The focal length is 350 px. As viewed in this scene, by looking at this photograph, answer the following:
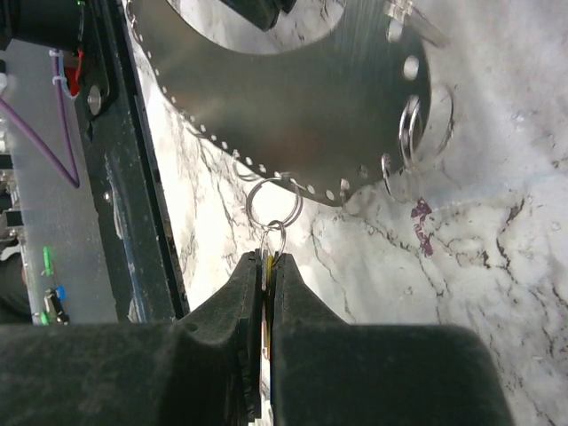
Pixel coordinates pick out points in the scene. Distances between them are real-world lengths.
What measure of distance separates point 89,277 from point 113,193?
15.1 cm

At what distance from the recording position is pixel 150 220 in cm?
32.3

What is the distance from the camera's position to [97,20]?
13.46 inches

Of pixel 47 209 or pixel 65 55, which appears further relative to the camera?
pixel 47 209

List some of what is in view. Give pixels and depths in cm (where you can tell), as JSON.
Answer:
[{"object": "small yellow key", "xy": [267, 264], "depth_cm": 12.1}, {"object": "hoop", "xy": [274, 203]}]

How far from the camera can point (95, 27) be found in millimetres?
341

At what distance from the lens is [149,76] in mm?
295

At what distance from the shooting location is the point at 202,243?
0.869 feet

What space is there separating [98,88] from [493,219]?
0.37 m

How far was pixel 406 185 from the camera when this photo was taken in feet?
0.50

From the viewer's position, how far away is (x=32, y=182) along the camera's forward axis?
59.8 cm

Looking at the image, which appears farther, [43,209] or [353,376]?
[43,209]

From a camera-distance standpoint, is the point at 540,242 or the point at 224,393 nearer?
the point at 224,393

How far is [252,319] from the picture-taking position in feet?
0.26

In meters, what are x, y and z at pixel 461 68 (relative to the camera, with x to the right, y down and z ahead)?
(0.068, -0.057, 0.134)

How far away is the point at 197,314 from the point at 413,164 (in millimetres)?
111

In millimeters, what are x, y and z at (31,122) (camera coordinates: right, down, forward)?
(-419, -154, 564)

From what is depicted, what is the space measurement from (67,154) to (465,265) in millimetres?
491
